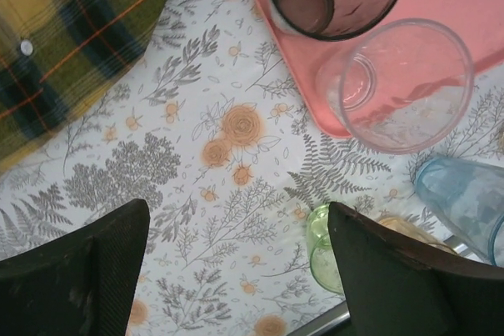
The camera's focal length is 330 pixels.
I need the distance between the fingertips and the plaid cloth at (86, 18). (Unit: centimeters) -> 24.9
